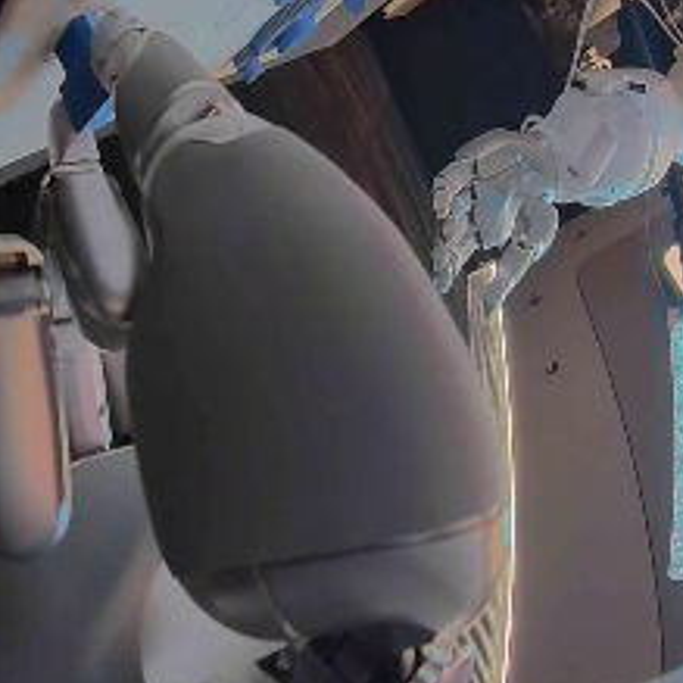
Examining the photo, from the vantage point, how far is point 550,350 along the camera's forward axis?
2.374 metres

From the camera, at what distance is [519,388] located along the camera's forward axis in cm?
233.8

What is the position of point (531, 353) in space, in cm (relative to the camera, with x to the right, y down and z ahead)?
(108.7, 10.0, 243.8)

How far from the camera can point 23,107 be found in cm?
11.3

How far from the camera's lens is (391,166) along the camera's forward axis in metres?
1.993

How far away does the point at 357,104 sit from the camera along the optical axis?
68.82 inches

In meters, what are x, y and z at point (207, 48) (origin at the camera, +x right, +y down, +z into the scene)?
(-0.070, -0.131, 0.205)

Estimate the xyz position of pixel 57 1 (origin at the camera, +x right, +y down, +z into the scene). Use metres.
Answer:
(-0.071, -0.070, 0.077)

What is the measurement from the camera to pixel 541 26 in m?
2.001

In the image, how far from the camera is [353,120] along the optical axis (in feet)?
5.405

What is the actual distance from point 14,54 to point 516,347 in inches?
106.97

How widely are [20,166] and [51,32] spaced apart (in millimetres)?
140

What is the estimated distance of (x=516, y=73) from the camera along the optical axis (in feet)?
7.185

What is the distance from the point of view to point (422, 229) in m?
2.283
